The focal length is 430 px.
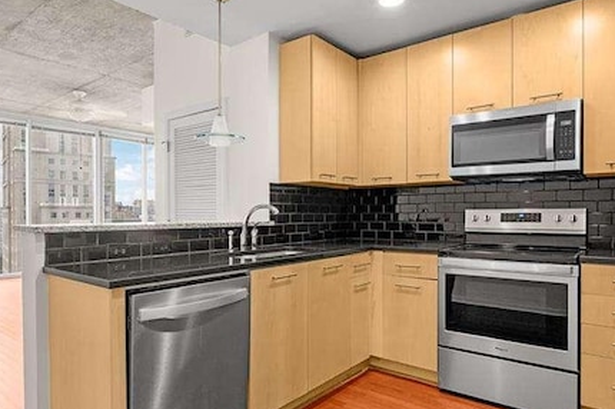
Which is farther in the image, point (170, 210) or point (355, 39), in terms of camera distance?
point (170, 210)

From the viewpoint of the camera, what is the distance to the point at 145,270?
1872 mm

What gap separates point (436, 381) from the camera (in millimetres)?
2849

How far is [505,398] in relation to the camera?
2.52m

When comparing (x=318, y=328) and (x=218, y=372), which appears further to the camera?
(x=318, y=328)

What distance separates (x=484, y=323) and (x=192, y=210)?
254 cm

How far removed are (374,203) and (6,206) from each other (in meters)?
6.31

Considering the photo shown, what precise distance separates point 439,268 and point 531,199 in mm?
869

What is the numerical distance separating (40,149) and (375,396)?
7.02 m

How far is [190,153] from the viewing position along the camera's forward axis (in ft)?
12.6

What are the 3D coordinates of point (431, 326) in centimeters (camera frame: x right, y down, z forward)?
(81, 80, 282)

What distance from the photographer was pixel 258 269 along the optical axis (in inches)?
87.1

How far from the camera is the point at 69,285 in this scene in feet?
6.02

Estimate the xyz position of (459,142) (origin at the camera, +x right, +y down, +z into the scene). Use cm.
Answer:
(107, -44, 296)

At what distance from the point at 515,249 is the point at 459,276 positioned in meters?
0.53

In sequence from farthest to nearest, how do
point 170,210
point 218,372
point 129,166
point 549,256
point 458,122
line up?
point 129,166 → point 170,210 → point 458,122 → point 549,256 → point 218,372

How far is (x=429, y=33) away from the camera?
3136 millimetres

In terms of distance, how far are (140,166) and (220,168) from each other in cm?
577

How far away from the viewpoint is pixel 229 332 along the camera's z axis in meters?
2.04

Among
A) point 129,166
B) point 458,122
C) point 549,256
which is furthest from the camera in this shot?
point 129,166

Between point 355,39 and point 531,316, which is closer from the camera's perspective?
point 531,316

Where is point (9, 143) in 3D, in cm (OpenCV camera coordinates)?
(-488, -101, 697)

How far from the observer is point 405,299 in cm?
294
